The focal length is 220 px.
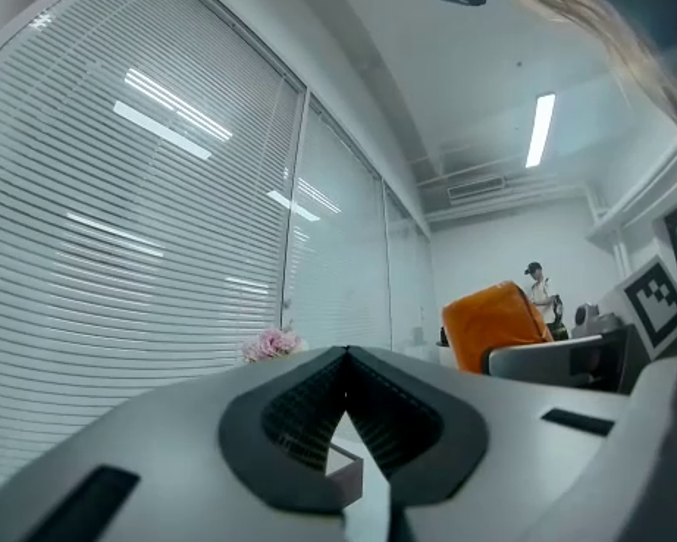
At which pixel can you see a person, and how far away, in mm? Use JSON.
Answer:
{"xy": [536, 288], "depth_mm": 2662}

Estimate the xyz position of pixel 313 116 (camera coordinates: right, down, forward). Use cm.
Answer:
(-14.8, -86.3, 106.3)

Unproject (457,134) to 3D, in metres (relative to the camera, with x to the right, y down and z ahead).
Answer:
(1.566, -1.765, 2.341)

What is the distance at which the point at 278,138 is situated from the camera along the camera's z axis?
851 millimetres

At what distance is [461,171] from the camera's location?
289.0 centimetres

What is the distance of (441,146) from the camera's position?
8.439 ft

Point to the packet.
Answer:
[492,325]

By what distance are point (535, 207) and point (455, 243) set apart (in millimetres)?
1555

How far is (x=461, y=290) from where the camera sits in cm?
336.4

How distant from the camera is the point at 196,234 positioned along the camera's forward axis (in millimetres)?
564

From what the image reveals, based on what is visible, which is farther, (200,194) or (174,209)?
(200,194)

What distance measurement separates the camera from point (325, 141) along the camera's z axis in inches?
45.52

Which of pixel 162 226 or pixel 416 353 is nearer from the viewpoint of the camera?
pixel 162 226

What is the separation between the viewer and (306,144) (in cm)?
100.0

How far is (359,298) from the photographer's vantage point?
1.268 m

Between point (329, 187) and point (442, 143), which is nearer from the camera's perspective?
point (329, 187)

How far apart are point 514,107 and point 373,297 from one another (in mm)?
2820

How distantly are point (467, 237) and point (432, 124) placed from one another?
6.783 feet

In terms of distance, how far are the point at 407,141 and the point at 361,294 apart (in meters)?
2.451
